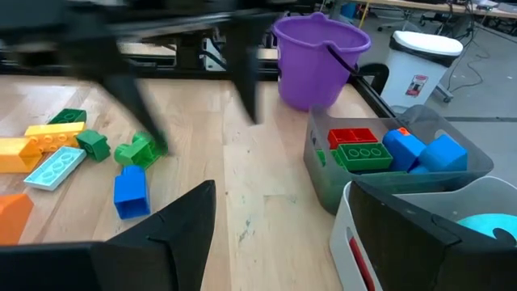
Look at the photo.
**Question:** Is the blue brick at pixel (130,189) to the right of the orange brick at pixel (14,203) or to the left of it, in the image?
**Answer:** right

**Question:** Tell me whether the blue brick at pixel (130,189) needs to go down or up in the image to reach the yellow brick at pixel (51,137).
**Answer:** up

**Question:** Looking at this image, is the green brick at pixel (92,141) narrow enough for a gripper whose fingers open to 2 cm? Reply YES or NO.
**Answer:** NO

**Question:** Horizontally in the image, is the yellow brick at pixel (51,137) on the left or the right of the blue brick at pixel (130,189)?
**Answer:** left

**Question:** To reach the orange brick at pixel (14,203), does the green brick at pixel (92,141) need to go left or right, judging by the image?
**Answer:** left

